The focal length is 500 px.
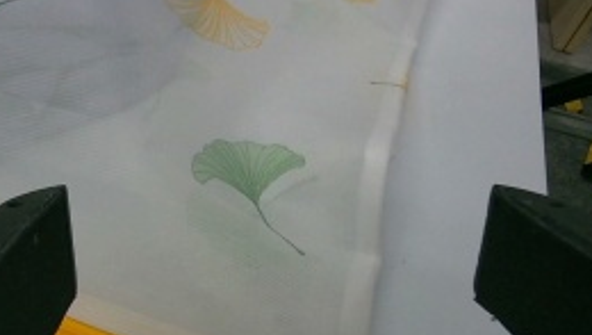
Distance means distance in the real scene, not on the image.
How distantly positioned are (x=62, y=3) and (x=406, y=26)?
0.214 meters

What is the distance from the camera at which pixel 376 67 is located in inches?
11.44

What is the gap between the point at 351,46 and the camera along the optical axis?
0.301 m

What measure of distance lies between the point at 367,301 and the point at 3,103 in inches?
7.75

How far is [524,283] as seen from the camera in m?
0.089

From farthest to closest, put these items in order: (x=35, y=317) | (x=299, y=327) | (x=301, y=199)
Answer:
(x=301, y=199)
(x=299, y=327)
(x=35, y=317)

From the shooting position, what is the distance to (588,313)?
0.077 meters

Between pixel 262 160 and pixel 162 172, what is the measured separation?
0.047 m

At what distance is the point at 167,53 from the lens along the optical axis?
275 mm

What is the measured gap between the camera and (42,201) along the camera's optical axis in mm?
82

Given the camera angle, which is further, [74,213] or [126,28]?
[126,28]

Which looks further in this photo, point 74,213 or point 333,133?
point 333,133

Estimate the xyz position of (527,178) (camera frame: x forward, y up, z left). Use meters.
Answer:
(0.252, -0.006, -0.109)

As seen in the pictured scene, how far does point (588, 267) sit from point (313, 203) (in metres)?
0.148

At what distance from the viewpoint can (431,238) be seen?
0.719ft

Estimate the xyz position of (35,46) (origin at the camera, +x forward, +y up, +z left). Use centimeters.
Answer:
(26.3, 6.8, 14.7)

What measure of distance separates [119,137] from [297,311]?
11.7cm

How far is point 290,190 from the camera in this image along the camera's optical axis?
0.223 meters

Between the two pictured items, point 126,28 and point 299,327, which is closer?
point 299,327

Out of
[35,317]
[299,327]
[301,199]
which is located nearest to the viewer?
[35,317]

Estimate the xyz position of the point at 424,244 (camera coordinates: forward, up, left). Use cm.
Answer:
(21.6, -3.3, -5.3)

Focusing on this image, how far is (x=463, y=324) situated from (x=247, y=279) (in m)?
0.083

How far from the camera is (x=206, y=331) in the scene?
174mm
